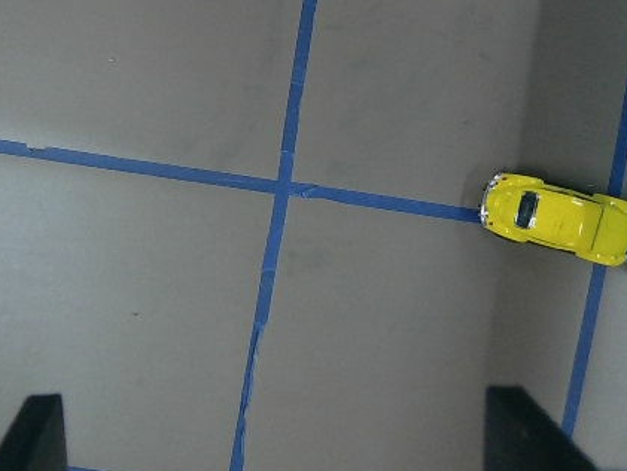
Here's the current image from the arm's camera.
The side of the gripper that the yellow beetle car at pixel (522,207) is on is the right.
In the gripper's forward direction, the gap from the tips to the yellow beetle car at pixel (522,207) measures 31.5cm.
